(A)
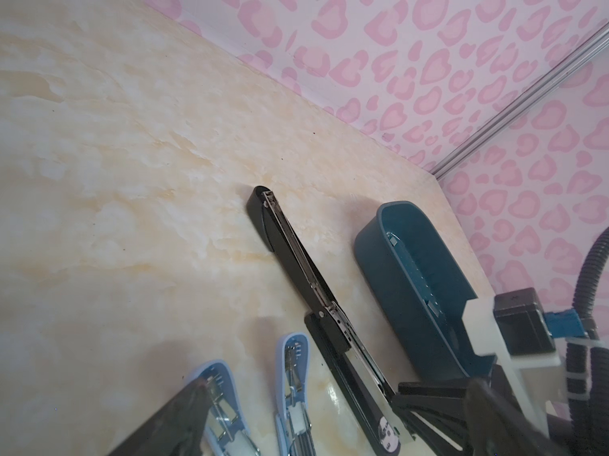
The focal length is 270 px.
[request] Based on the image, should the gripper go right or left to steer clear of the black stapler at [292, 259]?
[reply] right
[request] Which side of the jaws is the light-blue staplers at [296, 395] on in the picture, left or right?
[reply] left
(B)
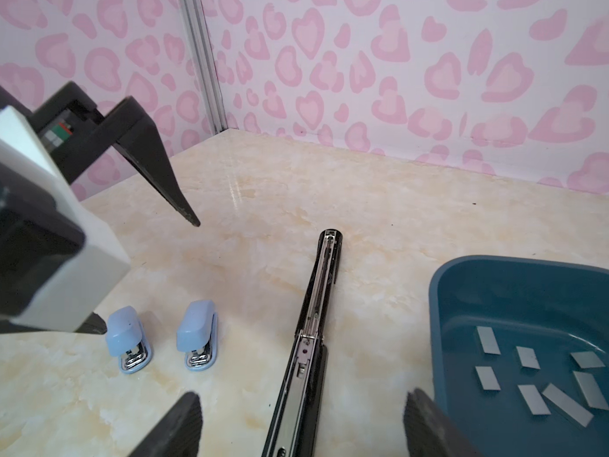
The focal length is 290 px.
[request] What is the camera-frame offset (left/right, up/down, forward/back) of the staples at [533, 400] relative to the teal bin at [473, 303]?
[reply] 14 millimetres to the right, then 56 millimetres down, then 50 millimetres back
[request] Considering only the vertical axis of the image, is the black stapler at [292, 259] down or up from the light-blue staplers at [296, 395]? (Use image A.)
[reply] up
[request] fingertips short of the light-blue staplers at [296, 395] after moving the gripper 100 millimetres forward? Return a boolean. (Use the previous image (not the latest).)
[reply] false
